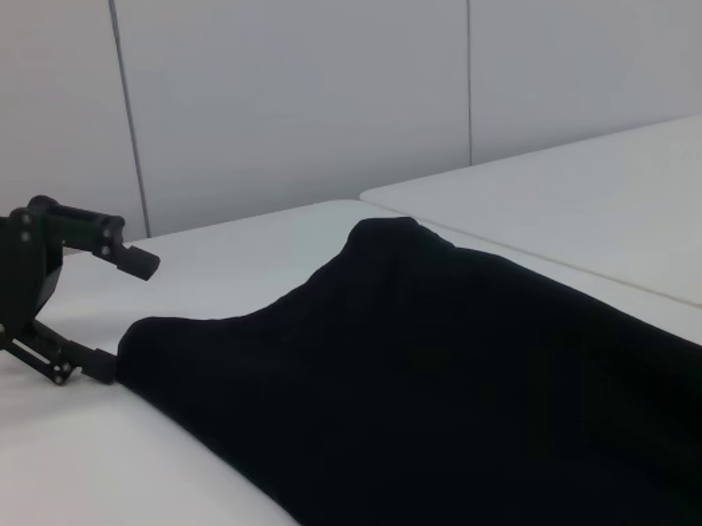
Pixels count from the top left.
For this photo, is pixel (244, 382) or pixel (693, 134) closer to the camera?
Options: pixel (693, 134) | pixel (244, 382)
pixel (244, 382)
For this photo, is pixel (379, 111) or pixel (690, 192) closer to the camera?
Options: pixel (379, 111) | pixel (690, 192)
pixel (690, 192)
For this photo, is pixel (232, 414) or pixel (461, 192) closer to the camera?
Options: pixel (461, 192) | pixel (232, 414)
pixel (232, 414)
